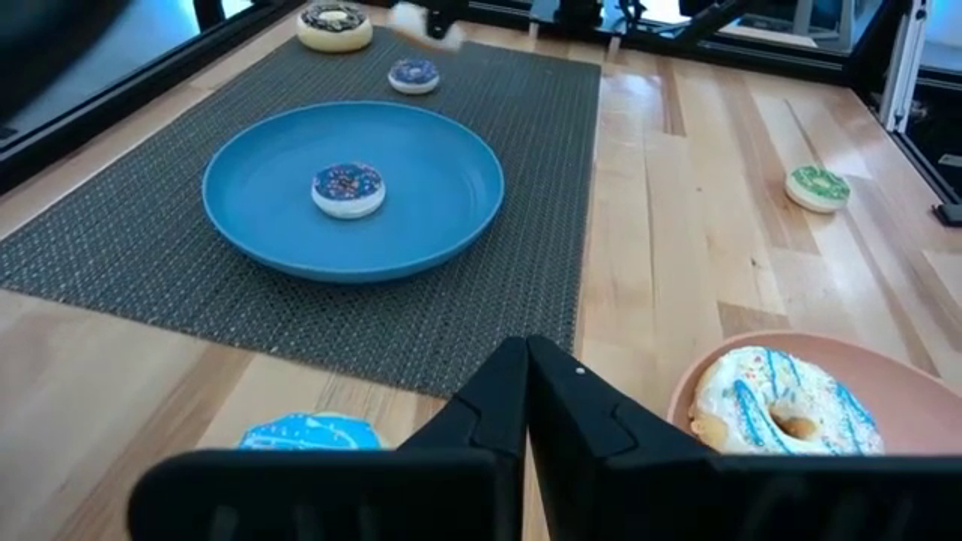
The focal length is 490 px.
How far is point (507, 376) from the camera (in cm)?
8.3
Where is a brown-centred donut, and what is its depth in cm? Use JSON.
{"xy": [334, 26], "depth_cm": 57.2}
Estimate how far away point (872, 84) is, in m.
0.668
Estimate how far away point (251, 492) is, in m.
0.035
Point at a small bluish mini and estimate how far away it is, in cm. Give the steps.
Position in the image: (414, 75)
Edge pixels: (387, 77), (439, 77)
Apparent size = 439 − 387 = 52 px
Real size ≈ 5.6 cm
Depth = focal length × real size ÷ apparent size = 490 × 5.6 ÷ 52 = 52.8 cm
